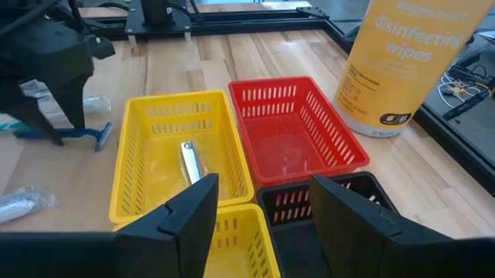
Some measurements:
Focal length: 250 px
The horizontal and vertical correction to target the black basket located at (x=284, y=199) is 2 centimetres right and 7 centimetres down.
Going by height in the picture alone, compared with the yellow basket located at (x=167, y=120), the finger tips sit lower.
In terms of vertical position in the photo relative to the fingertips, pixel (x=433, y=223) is further down.
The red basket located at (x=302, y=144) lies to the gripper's right.
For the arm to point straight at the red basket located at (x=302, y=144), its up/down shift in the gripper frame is 6 centimetres down.
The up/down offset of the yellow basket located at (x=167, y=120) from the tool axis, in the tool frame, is 3 centimetres down.
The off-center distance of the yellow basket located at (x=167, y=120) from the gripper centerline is 11 centimetres left.
